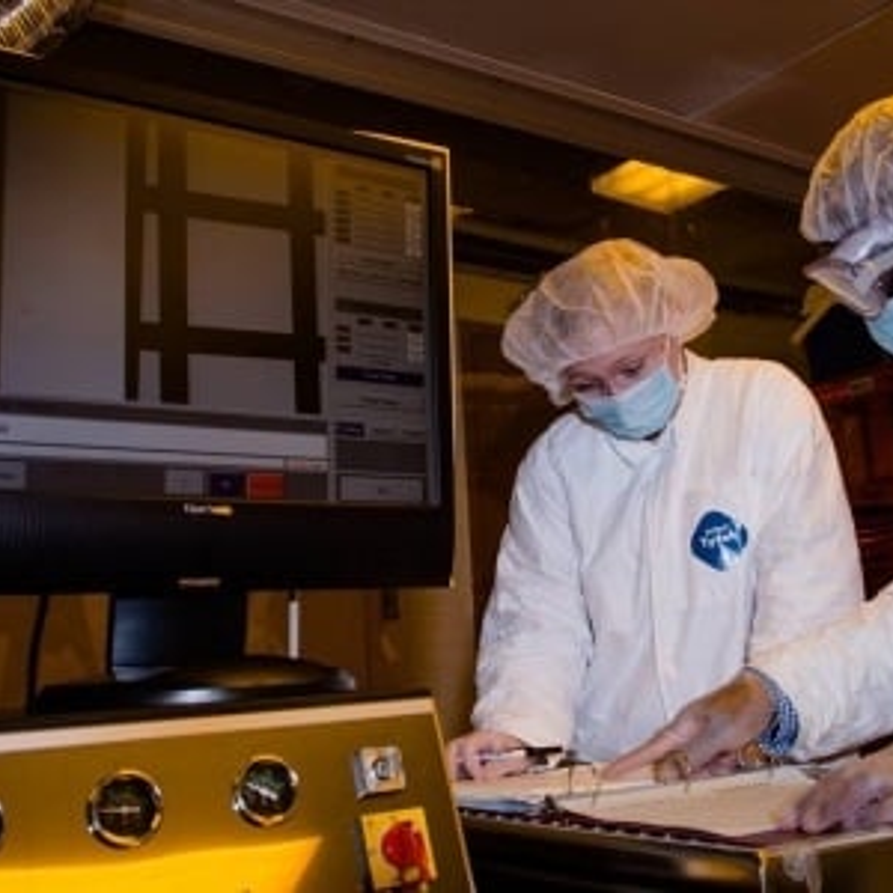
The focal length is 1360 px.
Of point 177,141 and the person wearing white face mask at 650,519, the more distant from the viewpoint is the person wearing white face mask at 650,519.
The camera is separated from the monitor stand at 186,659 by 108.1 centimeters.
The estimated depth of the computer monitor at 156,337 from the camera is 111.7 centimeters.
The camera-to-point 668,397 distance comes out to 177.9 centimeters.
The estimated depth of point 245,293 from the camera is 116.2 centimeters.
